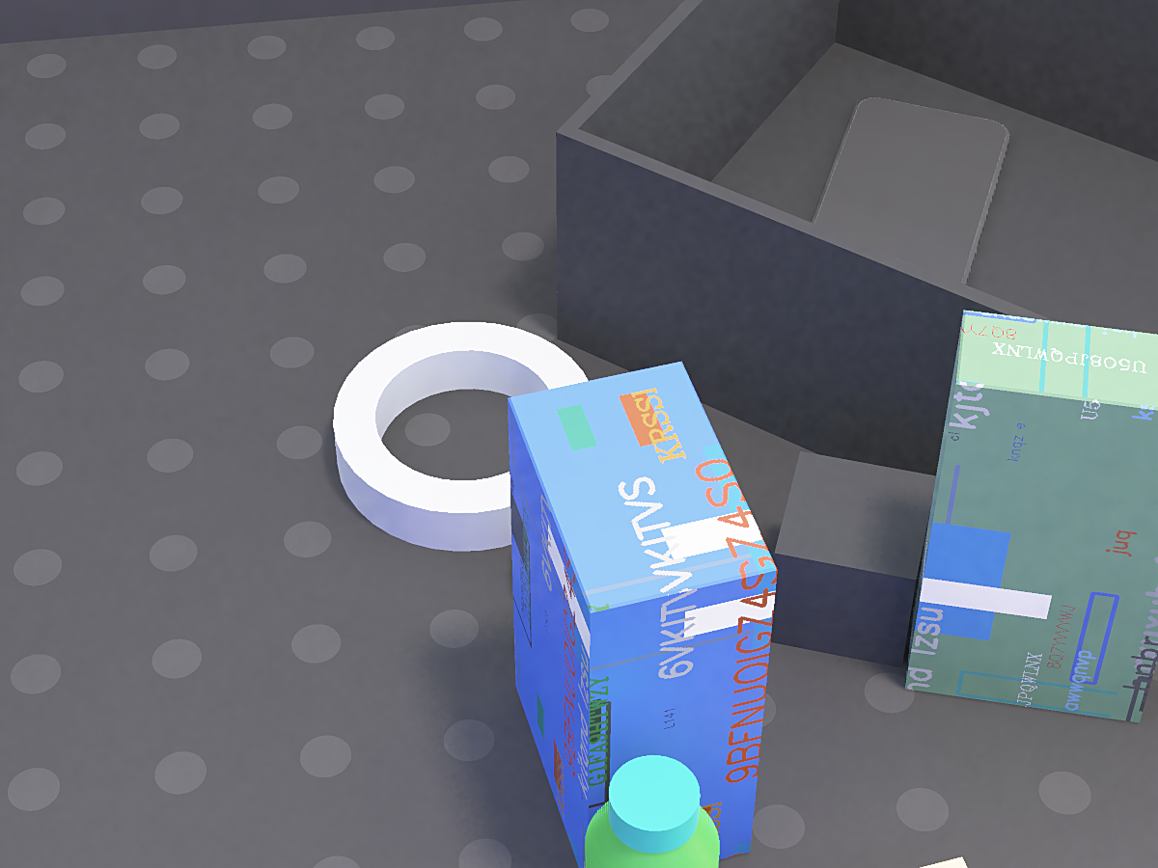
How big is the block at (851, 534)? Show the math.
Physical size ≈ 7.6 cm
Endpoints: (830, 652), (865, 463)
Size in pixels = √((865 - 830)² + (652 - 463)²) = 192 px
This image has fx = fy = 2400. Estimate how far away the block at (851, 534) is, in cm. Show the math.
Depth = focal length · physical size / size in pixels = 2400 · 7.6 / 192 = 95.0 cm
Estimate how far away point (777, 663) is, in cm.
95.2
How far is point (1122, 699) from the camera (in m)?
0.92
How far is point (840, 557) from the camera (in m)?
0.92
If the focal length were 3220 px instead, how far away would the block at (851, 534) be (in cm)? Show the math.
Depth = focal length · physical size / size in pixels = 3220 · 7.6 / 192 = 127.5 cm
